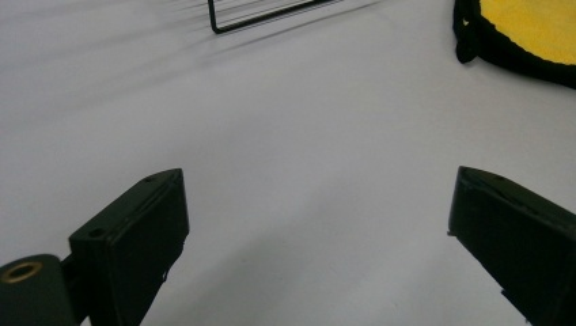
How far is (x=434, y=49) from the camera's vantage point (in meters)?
0.271

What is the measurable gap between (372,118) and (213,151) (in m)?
0.110

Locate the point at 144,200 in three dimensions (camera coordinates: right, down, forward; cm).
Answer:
(-3.6, 0.9, 7.4)

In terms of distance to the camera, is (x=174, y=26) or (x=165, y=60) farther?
(x=174, y=26)

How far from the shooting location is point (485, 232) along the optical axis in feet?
0.256

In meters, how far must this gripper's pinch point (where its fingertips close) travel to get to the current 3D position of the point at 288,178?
0.057

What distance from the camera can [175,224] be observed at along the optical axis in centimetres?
8.6

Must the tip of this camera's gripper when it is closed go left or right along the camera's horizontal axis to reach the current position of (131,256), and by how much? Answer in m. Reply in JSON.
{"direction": "left", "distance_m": 0.044}

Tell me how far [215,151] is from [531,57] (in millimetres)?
274

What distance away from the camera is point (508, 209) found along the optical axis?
7.1 cm

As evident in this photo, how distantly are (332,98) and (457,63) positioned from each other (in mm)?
134

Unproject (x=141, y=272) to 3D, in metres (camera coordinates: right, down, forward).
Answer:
(-0.034, 0.026, 0.069)

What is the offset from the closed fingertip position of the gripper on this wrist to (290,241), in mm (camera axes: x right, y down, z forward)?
(-9, 31, 33)

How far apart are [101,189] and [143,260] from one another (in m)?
0.106

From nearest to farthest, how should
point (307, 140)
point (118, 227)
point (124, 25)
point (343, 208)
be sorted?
1. point (118, 227)
2. point (343, 208)
3. point (307, 140)
4. point (124, 25)

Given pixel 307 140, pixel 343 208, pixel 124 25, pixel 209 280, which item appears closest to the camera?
pixel 209 280

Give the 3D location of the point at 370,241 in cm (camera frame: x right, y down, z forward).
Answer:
(4.2, 4.0, 15.1)

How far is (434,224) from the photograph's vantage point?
6.33 inches

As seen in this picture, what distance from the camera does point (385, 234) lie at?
0.507ft

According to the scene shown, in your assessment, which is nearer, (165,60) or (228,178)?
(228,178)

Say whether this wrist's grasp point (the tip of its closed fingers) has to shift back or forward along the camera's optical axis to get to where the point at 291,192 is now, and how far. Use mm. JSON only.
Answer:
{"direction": "forward", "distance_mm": 50}

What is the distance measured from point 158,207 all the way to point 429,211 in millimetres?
145

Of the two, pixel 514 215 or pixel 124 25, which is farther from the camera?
pixel 124 25

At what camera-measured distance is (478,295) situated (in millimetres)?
140

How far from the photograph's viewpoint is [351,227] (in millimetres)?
155

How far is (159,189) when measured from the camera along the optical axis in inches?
3.17

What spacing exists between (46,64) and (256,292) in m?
0.214
